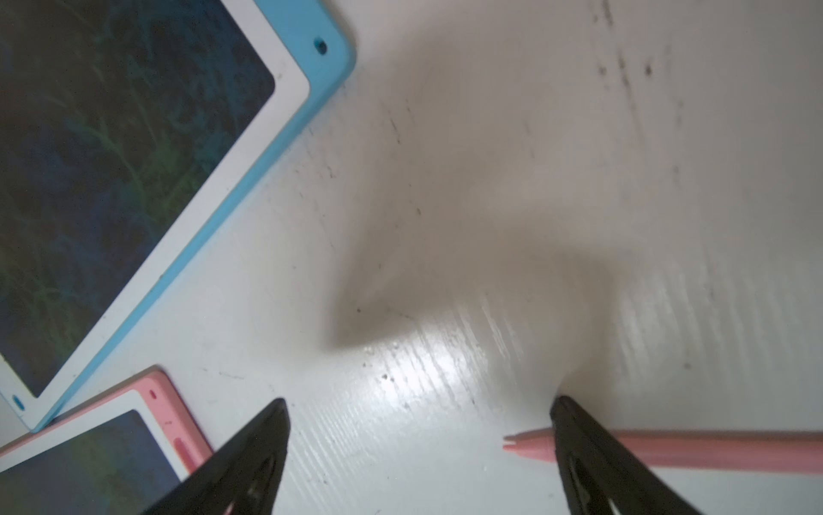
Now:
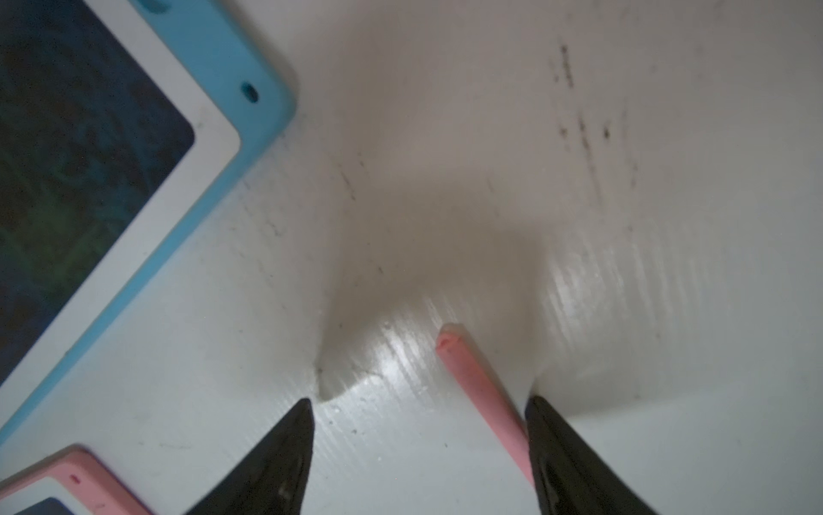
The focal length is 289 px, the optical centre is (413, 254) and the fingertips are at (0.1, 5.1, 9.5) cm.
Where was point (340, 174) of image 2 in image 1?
[389, 120]
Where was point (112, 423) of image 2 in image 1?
[185, 348]
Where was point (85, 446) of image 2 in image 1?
[163, 367]
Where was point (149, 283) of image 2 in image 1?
[228, 218]
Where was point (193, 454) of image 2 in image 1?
[243, 385]
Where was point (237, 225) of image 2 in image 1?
[300, 167]
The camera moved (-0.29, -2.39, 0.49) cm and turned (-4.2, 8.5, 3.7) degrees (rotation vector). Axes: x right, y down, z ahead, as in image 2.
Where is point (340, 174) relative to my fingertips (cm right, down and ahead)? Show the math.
In image 1: (389, 120)
Lens distortion: small
With the camera's turn undone = (389, 120) rotated by (4.2, -8.5, -3.7) degrees = (333, 93)
Shift in y = 93 - 174 = -81 px
Pixels from centre = 93 - 254 = -161 px
Depth = (focal length * move down - pixels from centre * move ahead) / shift = (289 * (-2.39) - (-161) * 0.49) / (-81) = (-690.71 - (-78.89)) / (-81) = -611.82 / (-81) = 7.6 cm
Right of the camera = (x - centre x) * depth / focal length = (340 - 413) * 7.6 / 289 = -1.9 cm
Down from the camera = (y - centre y) * depth / focal length = (174 - 254) * 7.6 / 289 = -2.1 cm
Offset = (right, down, depth) - fingertips = (-1.9, -2.1, 7.6) - (0.1, 5.1, 9.5) = (-2.0, -7.2, -1.9) cm
Between the fingers? no
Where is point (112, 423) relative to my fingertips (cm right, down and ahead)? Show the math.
In image 1: (185, 348)
Lens distortion: small
With the camera's turn undone = (185, 348) rotated by (4.2, -8.5, -3.7) degrees = (120, 354)
Shift in y = 354 - 423 = -69 px
Pixels from centre = 354 - 254 = 100 px
Depth = (focal length * move down - pixels from centre * move ahead) / shift = (289 * (-2.39) - 100 * 0.49) / (-69) = (-690.71 - 49) / (-69) = -739.71 / (-69) = 10.7 cm
Right of the camera ~ -11.2 cm
Down from the camera ~ 5.9 cm
Offset = (right, down, depth) - fingertips = (-11.2, 5.9, 10.7) - (0.1, 5.1, 9.5) = (-11.3, 0.8, 1.2) cm
Between the fingers? no
